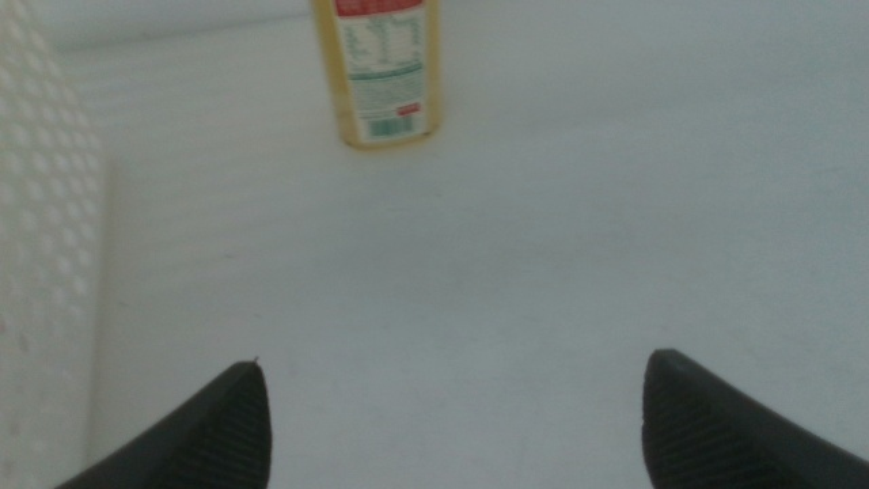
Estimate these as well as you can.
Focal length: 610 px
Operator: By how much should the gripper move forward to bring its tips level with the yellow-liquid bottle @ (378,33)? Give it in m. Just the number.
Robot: 0.190
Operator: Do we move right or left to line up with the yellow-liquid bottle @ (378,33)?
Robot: left
